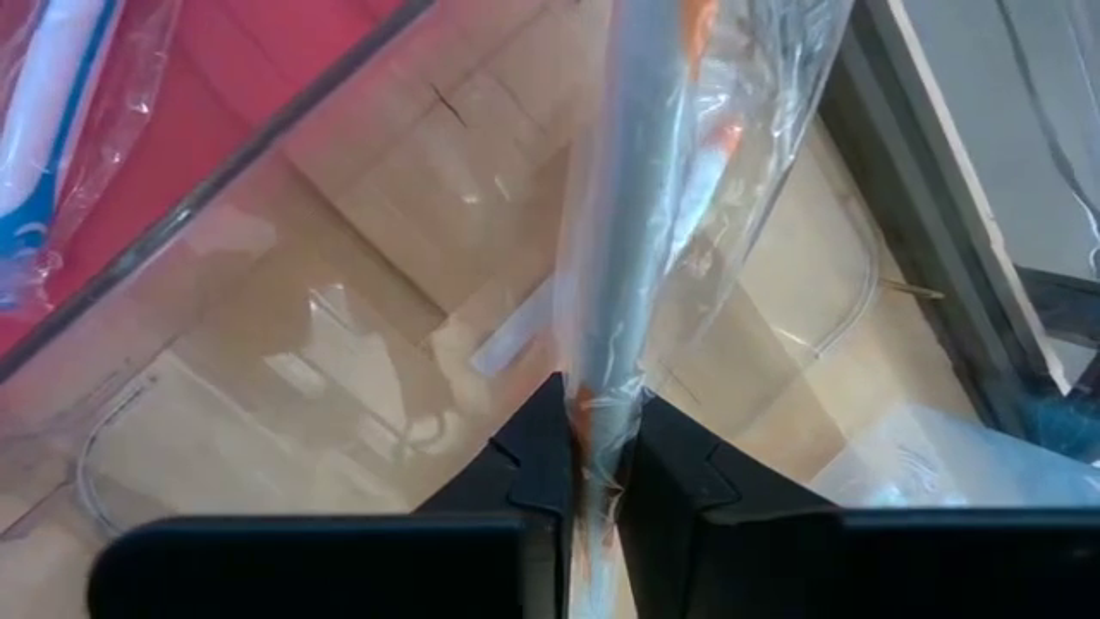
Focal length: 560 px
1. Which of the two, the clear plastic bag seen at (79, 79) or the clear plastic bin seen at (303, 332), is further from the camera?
the clear plastic bin
